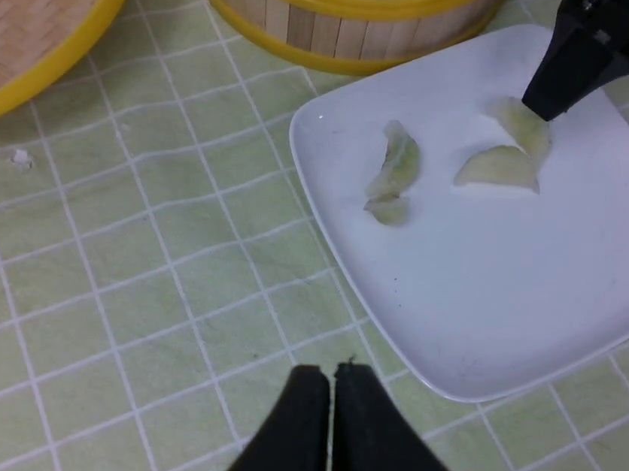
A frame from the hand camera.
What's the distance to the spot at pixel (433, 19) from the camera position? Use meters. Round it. 0.47 m.
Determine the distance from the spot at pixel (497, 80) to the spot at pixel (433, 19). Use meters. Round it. 0.08 m.
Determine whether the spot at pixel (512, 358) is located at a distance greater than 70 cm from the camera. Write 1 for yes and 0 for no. 0
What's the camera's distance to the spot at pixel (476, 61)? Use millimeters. 507 mm.
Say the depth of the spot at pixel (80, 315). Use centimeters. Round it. 41 cm.
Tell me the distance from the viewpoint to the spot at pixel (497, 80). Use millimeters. 510 mm.
